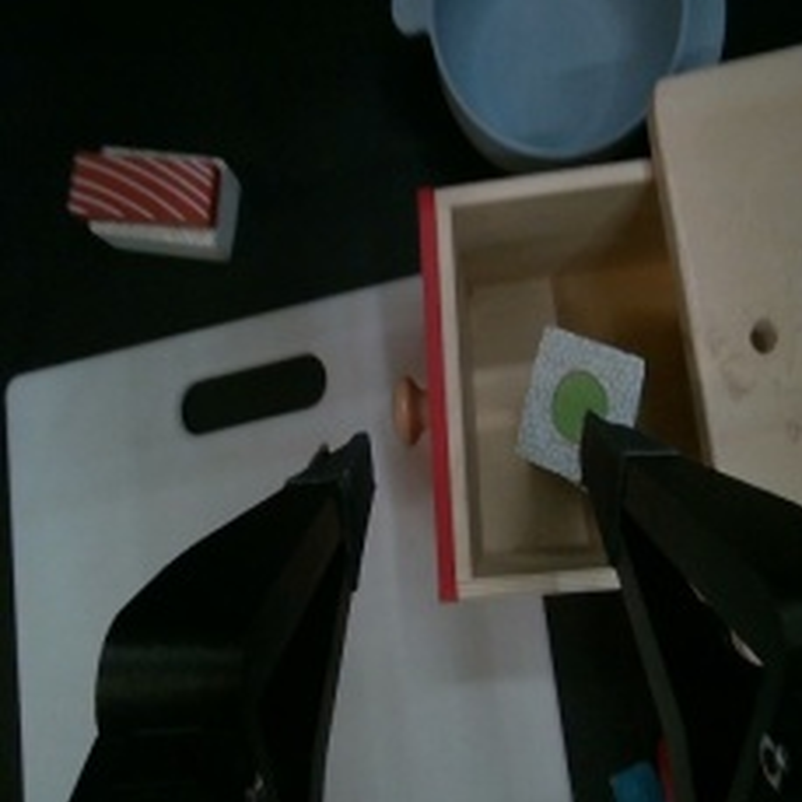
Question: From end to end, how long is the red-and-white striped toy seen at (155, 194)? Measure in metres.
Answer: 0.094 metres

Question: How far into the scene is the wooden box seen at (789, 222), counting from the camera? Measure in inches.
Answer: 7.5 inches

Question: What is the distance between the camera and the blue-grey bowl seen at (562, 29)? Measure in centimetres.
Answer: 32.9 centimetres

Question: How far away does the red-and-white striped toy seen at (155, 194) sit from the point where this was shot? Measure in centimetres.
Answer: 30.8 centimetres

